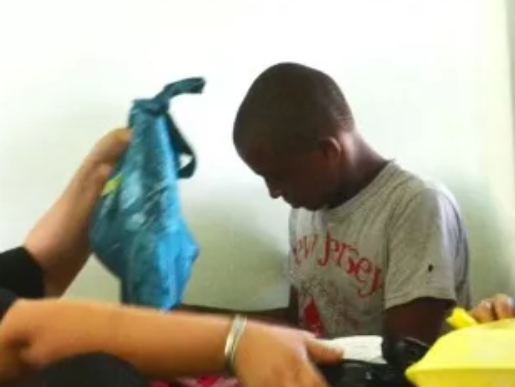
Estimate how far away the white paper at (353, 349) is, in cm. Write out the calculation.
Opposite edges: (327, 342), (383, 342)
Physical size ≈ 6.7 cm
Size in the image = 383 - 327 = 56 px
Focal length ≈ 970 px
Distance = focal length * physical size / size in the image = 970 * 6.7 / 56 = 116.1 cm
